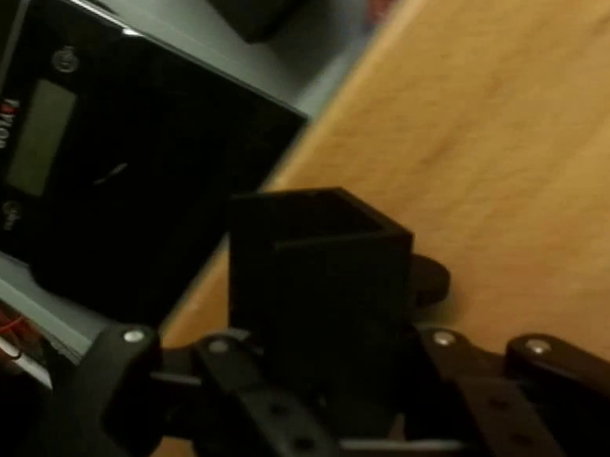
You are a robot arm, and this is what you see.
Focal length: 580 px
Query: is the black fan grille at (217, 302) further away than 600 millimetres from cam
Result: Black fan grille not found.
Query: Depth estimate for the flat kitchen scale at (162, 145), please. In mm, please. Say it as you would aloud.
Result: Two hundred eighty millimetres.
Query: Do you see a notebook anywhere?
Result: Nope.
